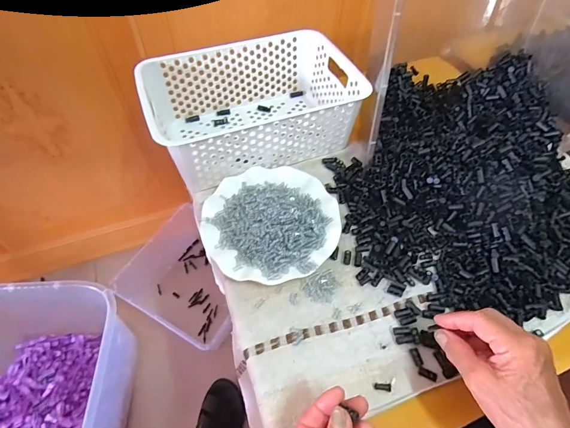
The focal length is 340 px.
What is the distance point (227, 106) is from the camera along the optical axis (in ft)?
1.999

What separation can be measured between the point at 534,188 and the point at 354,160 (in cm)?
24.8

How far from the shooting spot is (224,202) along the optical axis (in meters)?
0.475

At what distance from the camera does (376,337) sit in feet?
1.266

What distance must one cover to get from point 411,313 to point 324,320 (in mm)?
103

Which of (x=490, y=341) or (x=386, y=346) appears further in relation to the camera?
(x=386, y=346)

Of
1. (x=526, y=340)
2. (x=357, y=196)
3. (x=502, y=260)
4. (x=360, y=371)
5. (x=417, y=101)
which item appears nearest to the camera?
(x=526, y=340)

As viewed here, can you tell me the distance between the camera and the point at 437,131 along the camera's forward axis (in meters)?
0.538

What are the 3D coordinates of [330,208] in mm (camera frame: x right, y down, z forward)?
(64, -8, 468)

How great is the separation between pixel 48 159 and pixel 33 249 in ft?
1.092

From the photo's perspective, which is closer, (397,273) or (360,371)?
(360,371)

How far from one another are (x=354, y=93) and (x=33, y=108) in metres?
0.561

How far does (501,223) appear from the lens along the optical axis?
1.426 feet

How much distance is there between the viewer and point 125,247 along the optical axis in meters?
0.969

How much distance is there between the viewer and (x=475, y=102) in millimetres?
543

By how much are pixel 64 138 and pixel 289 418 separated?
65.5 cm

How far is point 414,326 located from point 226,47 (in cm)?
49.2

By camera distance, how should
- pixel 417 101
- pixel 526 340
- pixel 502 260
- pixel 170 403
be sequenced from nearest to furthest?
pixel 526 340, pixel 502 260, pixel 417 101, pixel 170 403

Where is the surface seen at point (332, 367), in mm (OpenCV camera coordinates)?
(52, 168, 368)

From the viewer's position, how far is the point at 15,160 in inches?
28.13

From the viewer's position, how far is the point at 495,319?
31.0 cm

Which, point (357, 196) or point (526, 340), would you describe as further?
point (357, 196)

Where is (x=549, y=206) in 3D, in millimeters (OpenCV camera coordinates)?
(365, -10, 464)
